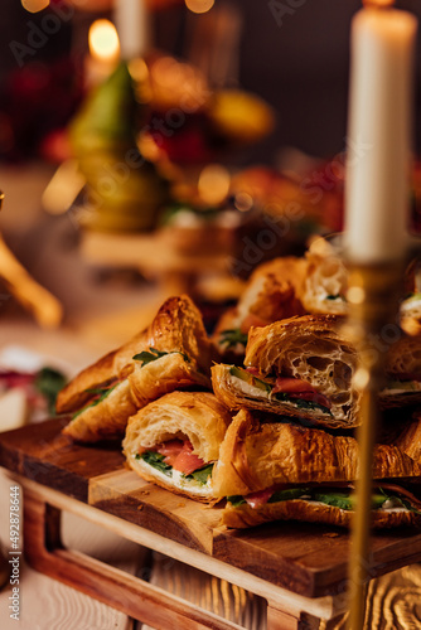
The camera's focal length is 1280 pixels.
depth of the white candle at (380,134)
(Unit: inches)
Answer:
19.6
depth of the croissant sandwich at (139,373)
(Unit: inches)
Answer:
28.9
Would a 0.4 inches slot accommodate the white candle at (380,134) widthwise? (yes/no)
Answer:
no
